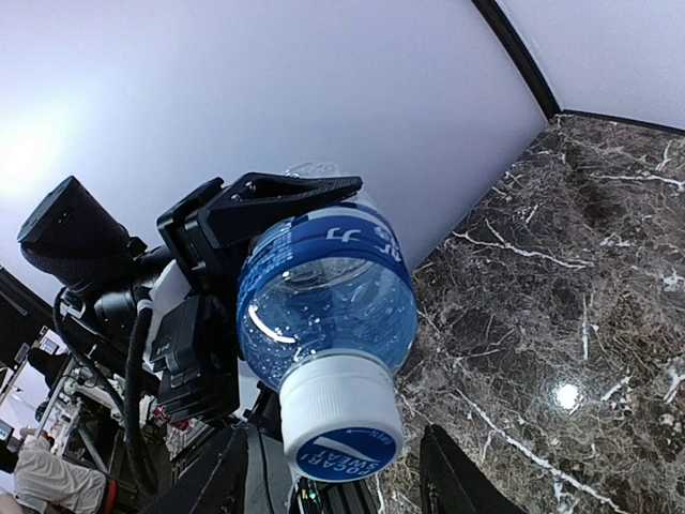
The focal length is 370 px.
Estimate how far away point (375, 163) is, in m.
0.624
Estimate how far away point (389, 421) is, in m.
0.080
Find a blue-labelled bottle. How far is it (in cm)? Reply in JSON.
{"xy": [326, 305], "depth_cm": 11.5}
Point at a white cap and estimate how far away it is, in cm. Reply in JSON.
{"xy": [340, 425], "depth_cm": 7.7}
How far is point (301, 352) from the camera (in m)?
0.108
